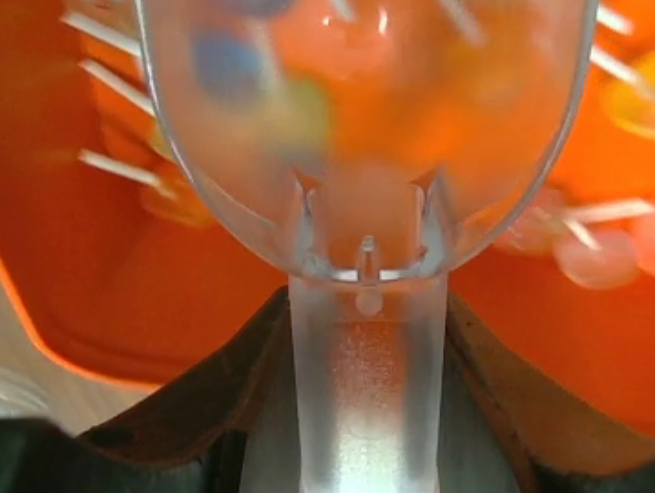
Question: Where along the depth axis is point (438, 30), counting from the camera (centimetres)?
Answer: The depth of point (438, 30) is 10.3 centimetres.

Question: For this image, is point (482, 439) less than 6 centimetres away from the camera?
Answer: No.

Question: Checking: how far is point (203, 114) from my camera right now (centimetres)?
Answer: The distance between the lens and point (203, 114) is 10.8 centimetres.

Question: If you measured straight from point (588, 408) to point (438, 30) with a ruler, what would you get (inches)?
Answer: Between point (588, 408) and point (438, 30), the distance is 2.2 inches.

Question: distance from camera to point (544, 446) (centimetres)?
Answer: Point (544, 446) appears at a camera distance of 7.0 centimetres.

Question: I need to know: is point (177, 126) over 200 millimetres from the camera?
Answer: No.

